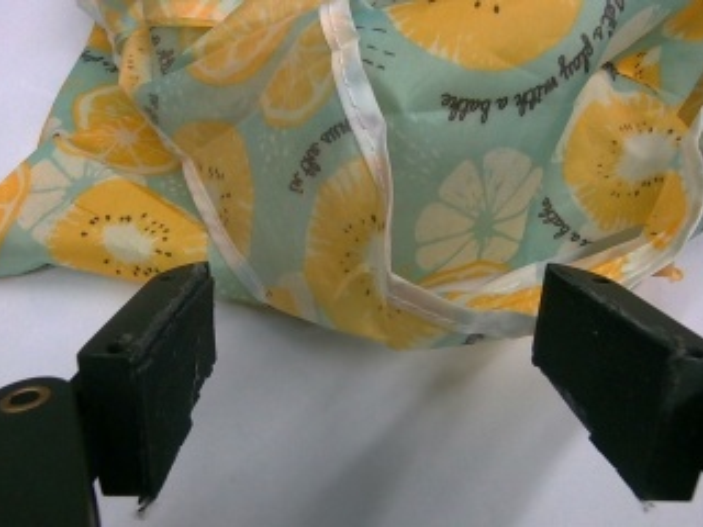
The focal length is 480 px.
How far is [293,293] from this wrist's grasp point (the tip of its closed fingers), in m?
0.02

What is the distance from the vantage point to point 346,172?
0.11 m

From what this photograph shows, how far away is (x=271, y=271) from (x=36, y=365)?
8.3 centimetres

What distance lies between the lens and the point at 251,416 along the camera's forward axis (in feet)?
0.45

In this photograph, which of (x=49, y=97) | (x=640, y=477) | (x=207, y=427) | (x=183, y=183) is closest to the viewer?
(x=640, y=477)

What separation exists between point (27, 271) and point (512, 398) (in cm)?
15.8

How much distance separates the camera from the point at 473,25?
0.11m

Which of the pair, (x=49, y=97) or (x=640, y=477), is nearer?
(x=640, y=477)

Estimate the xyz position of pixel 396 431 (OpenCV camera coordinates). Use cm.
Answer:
(1.3, 4.8, 13.7)

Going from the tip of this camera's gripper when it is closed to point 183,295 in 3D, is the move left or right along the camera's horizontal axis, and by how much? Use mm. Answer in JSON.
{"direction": "left", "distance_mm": 35}

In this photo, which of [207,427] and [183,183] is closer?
[207,427]

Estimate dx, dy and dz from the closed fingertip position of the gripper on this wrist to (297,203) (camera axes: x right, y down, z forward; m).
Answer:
(-0.018, -0.022, 0.001)

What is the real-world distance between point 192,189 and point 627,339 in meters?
0.12

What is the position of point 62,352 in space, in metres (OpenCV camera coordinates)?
(-0.090, 0.028, 0.144)

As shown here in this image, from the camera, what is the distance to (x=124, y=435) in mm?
67

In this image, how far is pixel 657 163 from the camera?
14.8 cm

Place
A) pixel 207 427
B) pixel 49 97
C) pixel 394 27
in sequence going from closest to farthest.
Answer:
pixel 394 27 → pixel 207 427 → pixel 49 97

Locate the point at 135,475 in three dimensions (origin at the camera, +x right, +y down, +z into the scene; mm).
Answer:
(-32, 31, 68)

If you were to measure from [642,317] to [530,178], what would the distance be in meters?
0.06

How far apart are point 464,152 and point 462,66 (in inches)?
0.77

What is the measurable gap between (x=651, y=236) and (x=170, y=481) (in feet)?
0.50

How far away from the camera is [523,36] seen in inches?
4.41

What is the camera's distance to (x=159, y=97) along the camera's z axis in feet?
0.46

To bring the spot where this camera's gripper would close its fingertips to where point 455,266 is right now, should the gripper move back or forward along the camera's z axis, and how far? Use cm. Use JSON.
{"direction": "forward", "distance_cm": 2.7}

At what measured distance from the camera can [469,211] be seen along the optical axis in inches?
4.97

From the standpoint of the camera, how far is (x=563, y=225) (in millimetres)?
154

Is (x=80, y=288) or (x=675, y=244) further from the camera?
(x=80, y=288)
